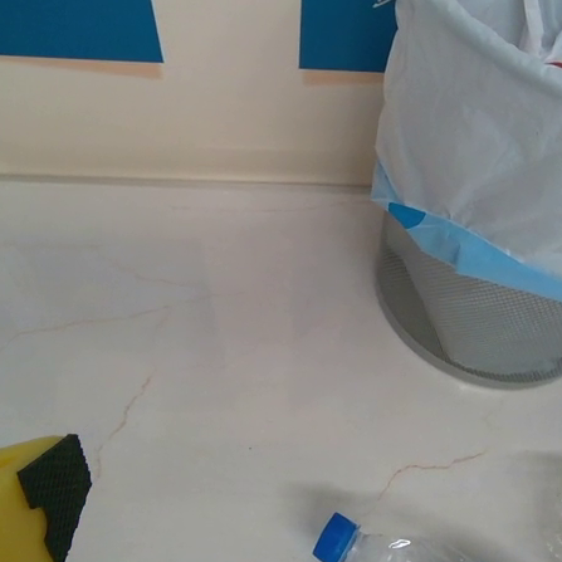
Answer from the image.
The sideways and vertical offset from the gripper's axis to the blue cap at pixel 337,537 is 1.0 cm to the right and 20.4 cm down.
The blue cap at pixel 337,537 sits 30.2 cm from the camera.
